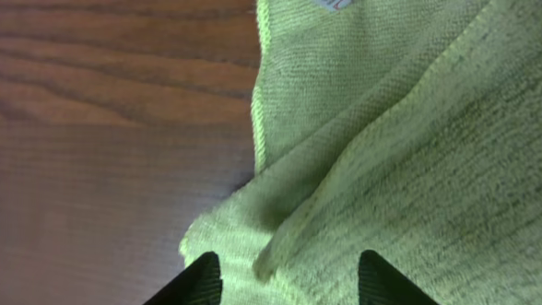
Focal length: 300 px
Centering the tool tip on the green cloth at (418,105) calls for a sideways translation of 5.0 centimetres right.
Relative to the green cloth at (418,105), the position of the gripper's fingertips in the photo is lower.
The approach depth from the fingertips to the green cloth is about 4.0 centimetres.
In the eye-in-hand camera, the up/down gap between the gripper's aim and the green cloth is 4.5 centimetres up.
